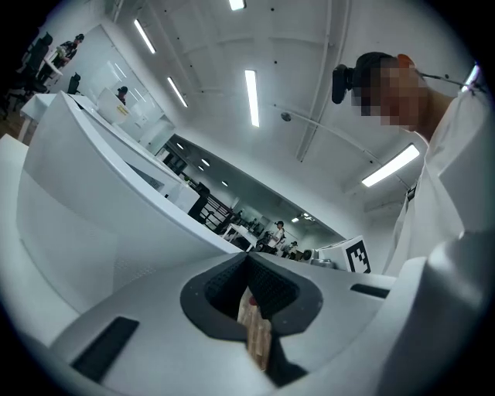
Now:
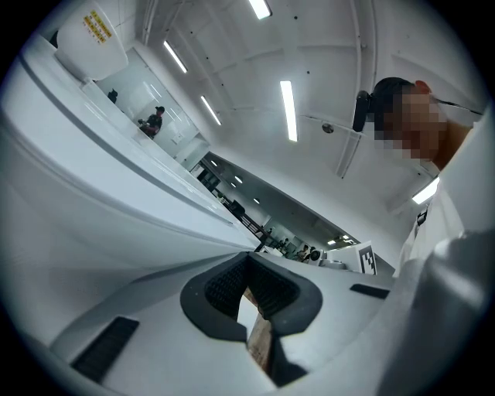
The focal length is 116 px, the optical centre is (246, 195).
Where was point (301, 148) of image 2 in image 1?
[263, 133]
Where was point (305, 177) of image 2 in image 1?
[268, 160]
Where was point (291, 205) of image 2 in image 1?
[256, 186]
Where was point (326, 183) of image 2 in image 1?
[287, 166]
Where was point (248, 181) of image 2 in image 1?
[216, 164]
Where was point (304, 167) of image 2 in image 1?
[267, 151]
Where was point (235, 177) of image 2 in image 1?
[202, 160]
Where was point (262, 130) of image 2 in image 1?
[229, 114]
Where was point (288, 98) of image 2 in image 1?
[252, 87]
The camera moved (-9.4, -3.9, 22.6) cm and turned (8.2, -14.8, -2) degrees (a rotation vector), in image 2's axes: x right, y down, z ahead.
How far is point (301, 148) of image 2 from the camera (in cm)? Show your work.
In image 1: (263, 133)
Lens distortion: too large to triangulate
Estimated depth: about 313.3 cm
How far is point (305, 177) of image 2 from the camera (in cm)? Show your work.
In image 1: (268, 160)
Lens distortion: small
With the camera's turn undone = (268, 160) rotated by (-8.2, 14.8, 2) degrees = (301, 177)
Parallax in x = 301 - 305 = -4 px, too small to triangulate
Estimated depth: about 306.1 cm
